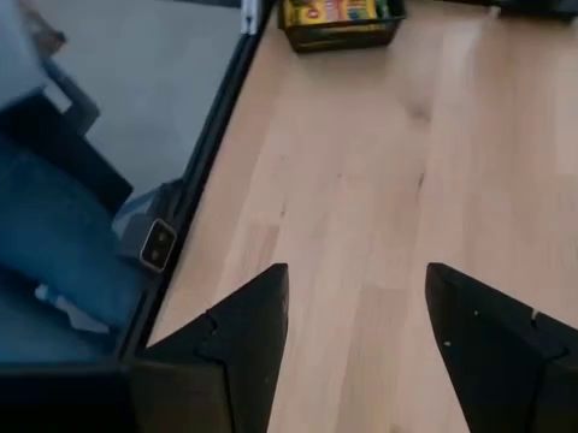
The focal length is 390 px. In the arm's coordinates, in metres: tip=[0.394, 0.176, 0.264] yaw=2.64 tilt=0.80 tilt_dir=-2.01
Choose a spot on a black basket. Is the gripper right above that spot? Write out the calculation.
Black basket: at (344, 35)
Spot straight below the gripper: (357, 362)
Error right in the image: about -0.001 m
Error up in the image: about 0.375 m
Image right, in the arm's axes = (cos(yaw), sin(yaw)) = (cos(2.64), sin(2.64)) = (-0.877, 0.481)
Image up, in the arm's axes = (-sin(yaw), cos(yaw)) = (-0.481, -0.877)
Move = error right * image right + error up * image up = -0.001 * (-0.877, 0.481) + 0.375 * (-0.481, -0.877) = (-0.179, -0.329) m
Target = tip + move = (0.394, 0.176) + (-0.179, -0.329) = (0.215, -0.153) m
Length of the move = sqrt((-0.179)^2 + (-0.329)^2) = 0.375 m
Lined up (within 0.02 m)? 0.375 >= 0.02, so no
